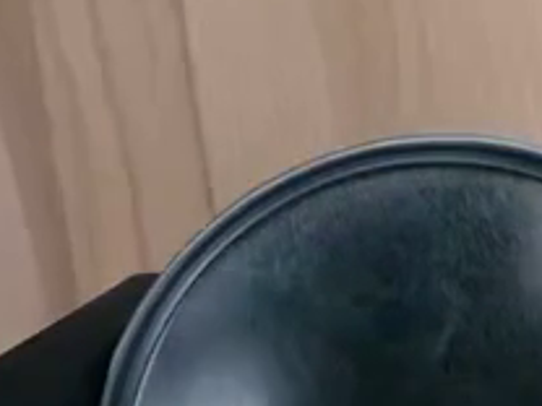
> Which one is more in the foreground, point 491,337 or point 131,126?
Point 491,337
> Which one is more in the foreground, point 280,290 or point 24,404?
Point 24,404
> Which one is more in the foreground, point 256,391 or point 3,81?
Point 256,391
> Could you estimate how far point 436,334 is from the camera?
About 0.094 meters
